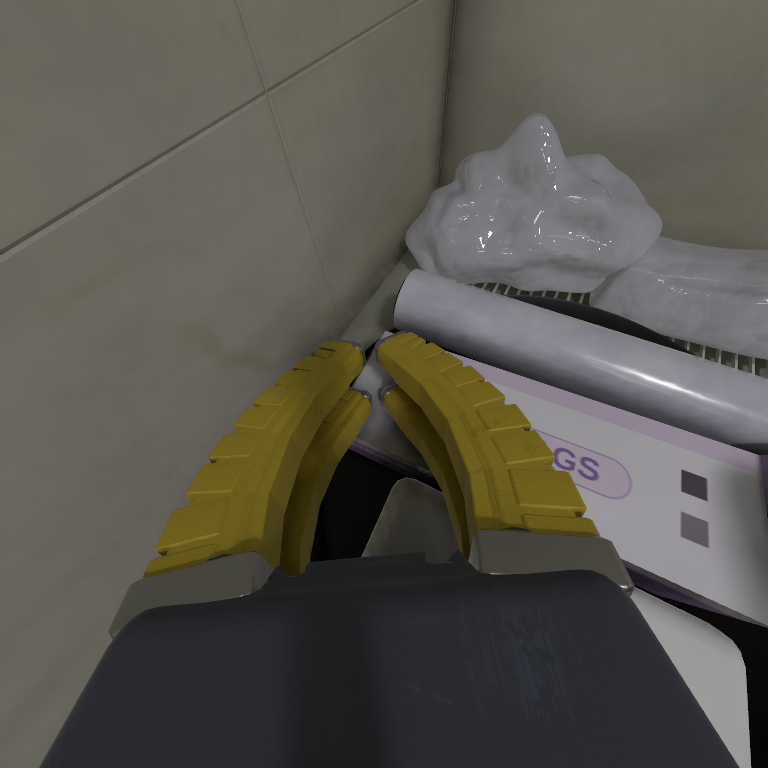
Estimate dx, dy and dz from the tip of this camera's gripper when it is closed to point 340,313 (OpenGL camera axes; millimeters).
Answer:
(-39, 67, -128)

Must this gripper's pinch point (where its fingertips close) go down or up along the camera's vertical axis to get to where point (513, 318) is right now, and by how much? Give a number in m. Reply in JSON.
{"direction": "up", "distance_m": 0.038}

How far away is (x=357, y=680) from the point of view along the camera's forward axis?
0.038 m

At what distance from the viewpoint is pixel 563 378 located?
0.171 meters

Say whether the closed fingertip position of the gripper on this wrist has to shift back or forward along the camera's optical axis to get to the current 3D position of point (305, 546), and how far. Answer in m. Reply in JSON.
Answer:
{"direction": "back", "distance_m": 0.055}

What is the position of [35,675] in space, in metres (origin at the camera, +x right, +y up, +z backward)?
(-0.200, -0.167, -0.155)

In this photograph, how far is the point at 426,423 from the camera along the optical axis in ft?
0.407

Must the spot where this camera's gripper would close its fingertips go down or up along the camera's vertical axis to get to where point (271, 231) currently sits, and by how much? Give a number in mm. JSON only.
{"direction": "up", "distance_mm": 89}

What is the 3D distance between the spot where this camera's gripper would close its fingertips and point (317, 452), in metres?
0.051

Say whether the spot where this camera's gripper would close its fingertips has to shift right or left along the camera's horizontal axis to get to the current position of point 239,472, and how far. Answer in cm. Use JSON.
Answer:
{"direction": "left", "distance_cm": 3.4}

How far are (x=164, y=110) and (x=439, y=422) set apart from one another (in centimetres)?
15.8

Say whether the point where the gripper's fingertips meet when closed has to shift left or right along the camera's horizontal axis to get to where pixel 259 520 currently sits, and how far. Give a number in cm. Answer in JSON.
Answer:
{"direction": "left", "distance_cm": 2.4}

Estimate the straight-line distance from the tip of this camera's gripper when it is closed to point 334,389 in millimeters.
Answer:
37

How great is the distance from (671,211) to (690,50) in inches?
4.48

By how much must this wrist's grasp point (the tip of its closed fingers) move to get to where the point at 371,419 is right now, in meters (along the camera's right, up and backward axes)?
(-0.002, -0.025, -0.010)

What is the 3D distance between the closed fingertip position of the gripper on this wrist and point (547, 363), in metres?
0.112

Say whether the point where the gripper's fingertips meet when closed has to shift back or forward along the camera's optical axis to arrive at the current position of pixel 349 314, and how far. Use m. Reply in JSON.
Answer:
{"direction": "forward", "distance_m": 0.144}

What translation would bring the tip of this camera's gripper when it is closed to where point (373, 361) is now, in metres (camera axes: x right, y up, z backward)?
(-0.001, 0.010, -0.028)

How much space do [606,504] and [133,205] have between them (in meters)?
0.244

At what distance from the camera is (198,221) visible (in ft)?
0.425
